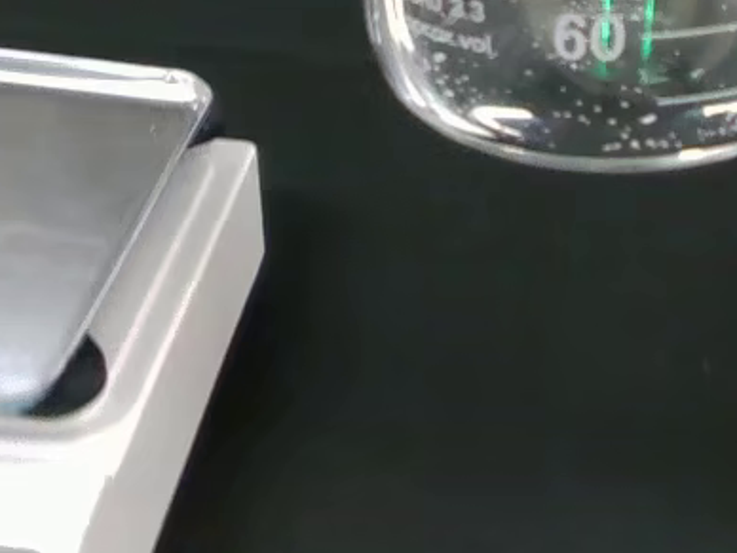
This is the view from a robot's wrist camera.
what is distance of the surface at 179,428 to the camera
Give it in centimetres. It's 35.0 centimetres away.
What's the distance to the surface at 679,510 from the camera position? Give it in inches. I'd say 14.2 inches.
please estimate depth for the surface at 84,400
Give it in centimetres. Its depth is about 30.3 centimetres.
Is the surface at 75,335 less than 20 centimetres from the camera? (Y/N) N.
